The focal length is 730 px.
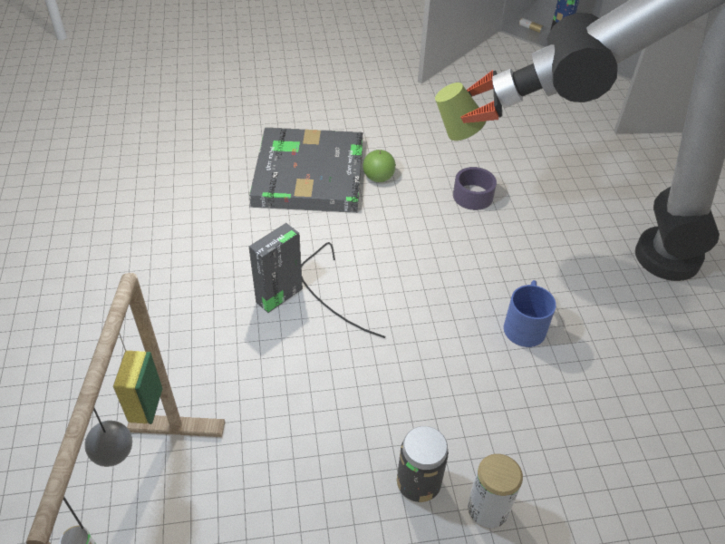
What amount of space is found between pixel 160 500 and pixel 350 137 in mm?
930

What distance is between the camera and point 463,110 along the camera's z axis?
1269 millimetres

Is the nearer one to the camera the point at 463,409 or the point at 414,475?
the point at 414,475

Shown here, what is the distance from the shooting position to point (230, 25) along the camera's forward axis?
2.114 meters

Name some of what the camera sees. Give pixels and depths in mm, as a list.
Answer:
- box (276, 267): 1339 mm
- ball (108, 443): 887 mm
- jar (421, 463): 1069 mm

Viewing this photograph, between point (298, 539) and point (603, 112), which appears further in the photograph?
point (603, 112)

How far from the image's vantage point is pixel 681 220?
1.392 meters

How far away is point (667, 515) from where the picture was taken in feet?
3.785

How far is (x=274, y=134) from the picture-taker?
1718mm

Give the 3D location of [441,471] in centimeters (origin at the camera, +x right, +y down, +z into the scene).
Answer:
(11.9, 30.1, 109.9)

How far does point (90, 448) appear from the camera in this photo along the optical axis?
0.889 metres

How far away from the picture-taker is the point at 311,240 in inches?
60.62

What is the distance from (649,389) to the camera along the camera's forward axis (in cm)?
131.2

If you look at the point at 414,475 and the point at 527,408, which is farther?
the point at 527,408

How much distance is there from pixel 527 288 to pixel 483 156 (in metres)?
0.489

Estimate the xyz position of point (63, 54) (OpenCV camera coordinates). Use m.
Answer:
(-0.814, -0.592, 1.990)

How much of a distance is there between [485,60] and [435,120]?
32.2 centimetres

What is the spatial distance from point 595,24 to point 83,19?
1.554m
